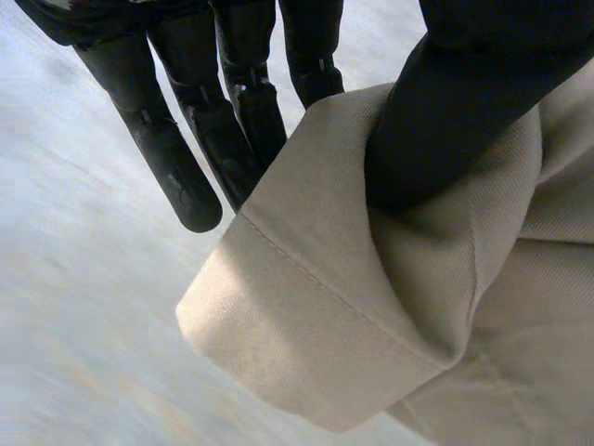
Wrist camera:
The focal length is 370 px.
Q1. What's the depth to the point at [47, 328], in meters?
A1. about 0.521 m

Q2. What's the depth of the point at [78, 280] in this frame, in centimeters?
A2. about 54.5 cm

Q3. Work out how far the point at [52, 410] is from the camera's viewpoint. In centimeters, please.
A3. about 48.5 cm

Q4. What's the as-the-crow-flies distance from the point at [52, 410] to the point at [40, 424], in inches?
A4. about 0.8 in

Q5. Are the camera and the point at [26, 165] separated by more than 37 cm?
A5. yep

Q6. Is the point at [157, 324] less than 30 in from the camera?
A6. yep

